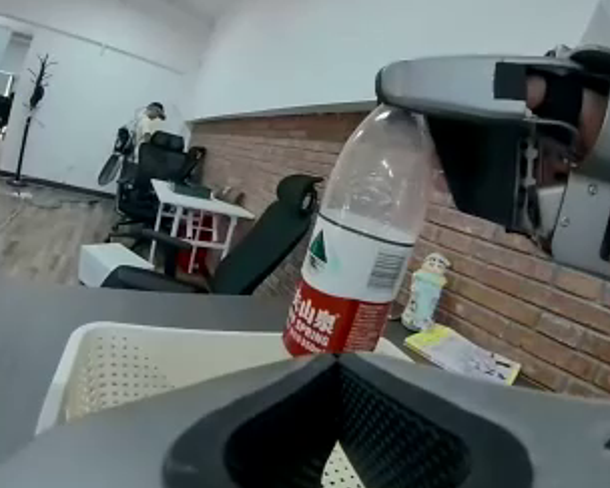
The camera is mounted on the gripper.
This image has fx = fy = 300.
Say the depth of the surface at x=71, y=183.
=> 381.9 centimeters
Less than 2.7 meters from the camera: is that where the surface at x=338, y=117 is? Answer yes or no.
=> Yes
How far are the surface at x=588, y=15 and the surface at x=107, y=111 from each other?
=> 503.7 centimeters
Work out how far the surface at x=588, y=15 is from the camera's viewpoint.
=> 42.1 centimeters
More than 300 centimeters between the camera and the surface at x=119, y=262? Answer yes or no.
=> No
